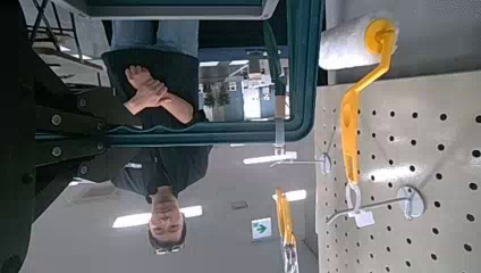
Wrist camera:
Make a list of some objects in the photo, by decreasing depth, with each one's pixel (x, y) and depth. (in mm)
- green exit sign: [261, 229], 3018 mm
- metal pegboard hook: [323, 160], 437 mm
- metal pegboard hook: [412, 203], 265 mm
- white pegboard: [424, 133], 247 mm
- yellow paint roller: [365, 40], 195 mm

